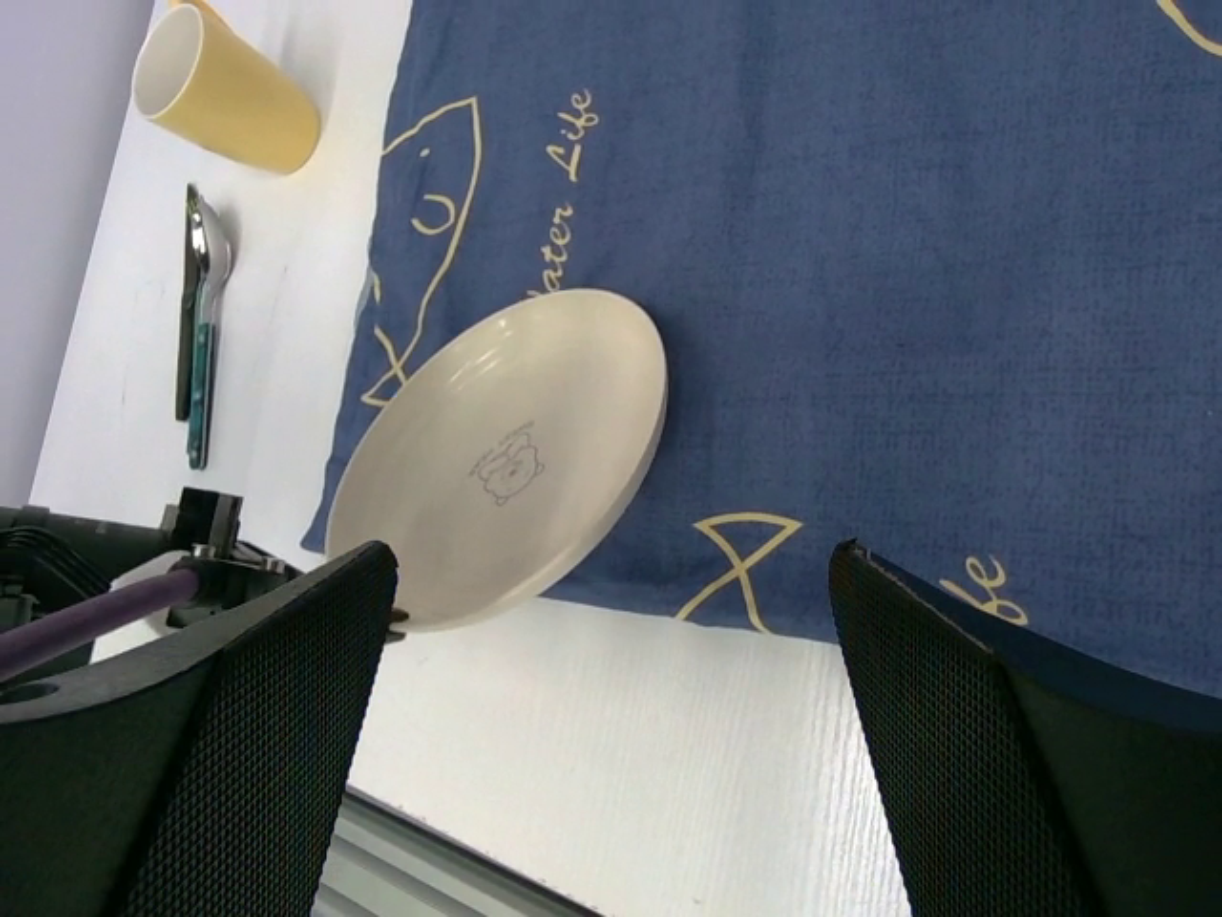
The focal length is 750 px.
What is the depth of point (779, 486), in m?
0.335
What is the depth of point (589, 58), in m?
0.438
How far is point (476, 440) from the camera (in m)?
0.385
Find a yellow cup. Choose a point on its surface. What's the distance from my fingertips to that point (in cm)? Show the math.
Where the fingertips would meet: at (613, 548), depth ≈ 14.9 cm
Yellow cup: at (220, 86), depth ≈ 48.5 cm
Ahead = object depth − fingertip depth = 48.5 − 14.9 = 33.6 cm
Right of the fingertips ≈ -26.1 cm
Down from the fingertips ≈ -26.5 cm
Distance = √(ahead² + right² + down²) = √(33.6² + (-26.1)² + (-26.5)²) = 50.1 cm
